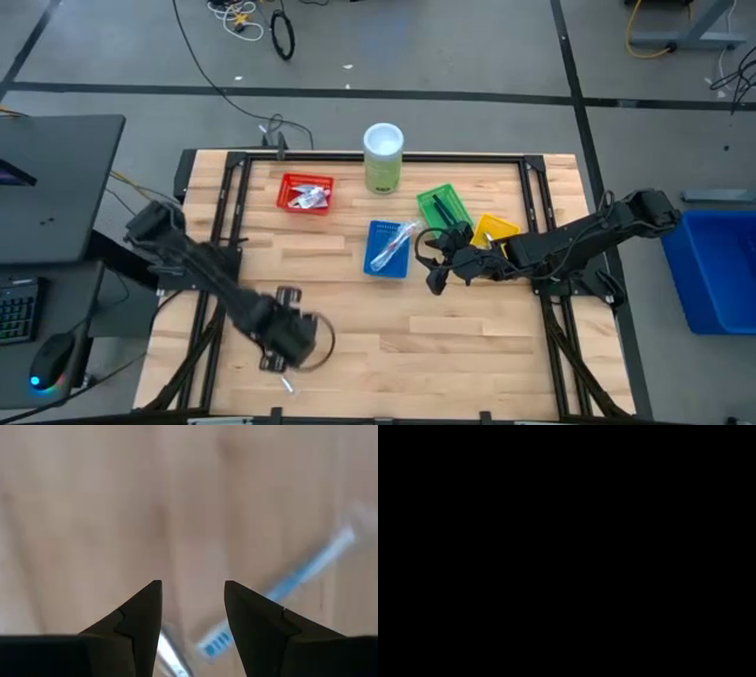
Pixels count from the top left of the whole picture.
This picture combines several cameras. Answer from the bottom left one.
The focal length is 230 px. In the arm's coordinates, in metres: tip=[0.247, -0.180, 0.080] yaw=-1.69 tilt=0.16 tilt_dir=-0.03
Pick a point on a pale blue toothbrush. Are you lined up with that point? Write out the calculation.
Pale blue toothbrush: pixel (284, 590)
Where the gripper would land: (187, 554)
Gap right in the picture ≈ 0.086 m
Gap up in the picture ≈ -0.030 m
Picture right, in the arm's axes = (cos(yaw), sin(yaw)) = (cos(-1.69), sin(-1.69)) = (-0.119, -0.993)
Picture up, in the arm's axes = (-sin(yaw), cos(yaw)) = (0.993, -0.119)
Move = gap right * picture right + gap up * picture up = 0.086 * (-0.119, -0.993) + (-0.030) * (0.993, -0.119) = (-0.040, -0.082) m
Goal = tip + move = (0.247, -0.180) + (-0.040, -0.082) = (0.207, -0.262) m
Length of the move = sqrt((-0.040)^2 + (-0.082)^2) = 0.091 m
Lined up (within 0.02 m)? 0.091 >= 0.02, so no
